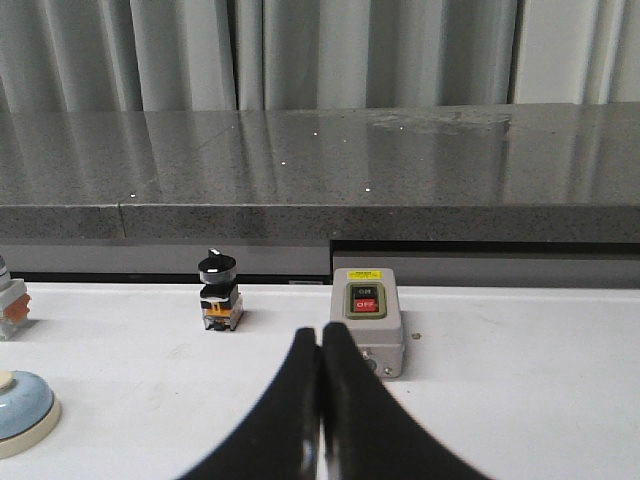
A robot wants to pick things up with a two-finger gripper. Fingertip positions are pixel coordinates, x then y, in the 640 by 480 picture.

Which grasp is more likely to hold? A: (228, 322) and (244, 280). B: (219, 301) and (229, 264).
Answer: B

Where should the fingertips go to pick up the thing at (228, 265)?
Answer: [[189, 284], [248, 281]]

